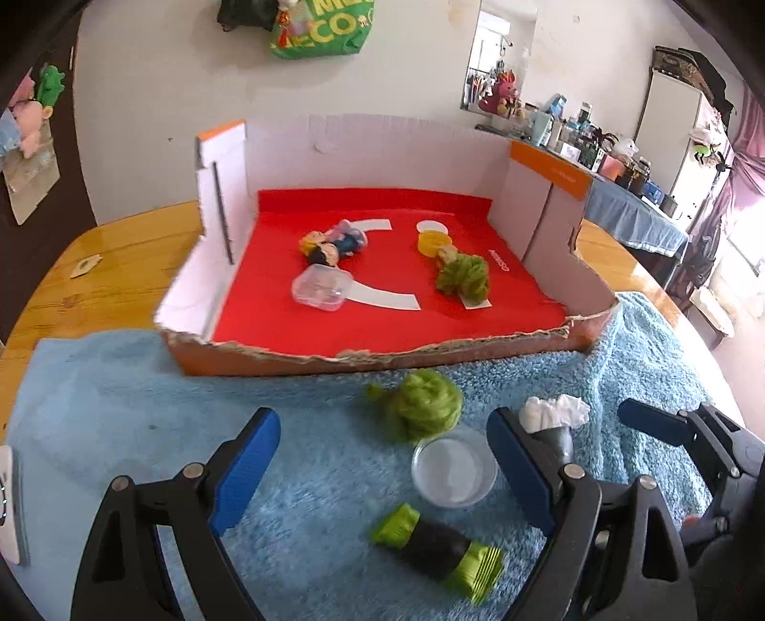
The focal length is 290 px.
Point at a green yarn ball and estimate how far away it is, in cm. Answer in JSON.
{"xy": [423, 408], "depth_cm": 11.0}
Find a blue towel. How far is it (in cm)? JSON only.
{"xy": [309, 552], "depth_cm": 9.5}
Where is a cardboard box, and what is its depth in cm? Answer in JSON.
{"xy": [530, 195], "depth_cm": 23.6}
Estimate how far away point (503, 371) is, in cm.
15.4
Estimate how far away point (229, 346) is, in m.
0.111
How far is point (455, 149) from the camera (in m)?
0.252
